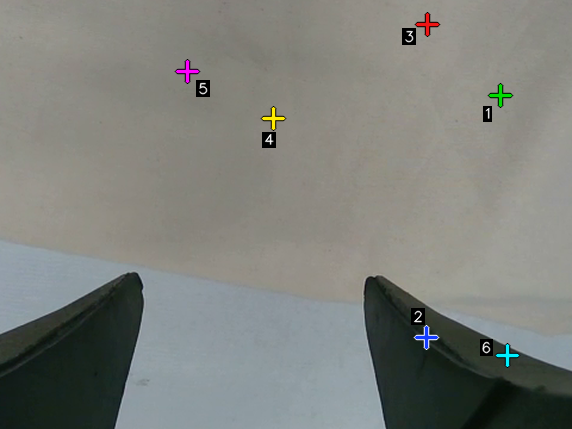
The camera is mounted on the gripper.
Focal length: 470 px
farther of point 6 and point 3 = point 3
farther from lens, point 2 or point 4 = point 4
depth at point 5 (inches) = 8.7
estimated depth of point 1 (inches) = 9.8
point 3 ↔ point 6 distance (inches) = 7.6
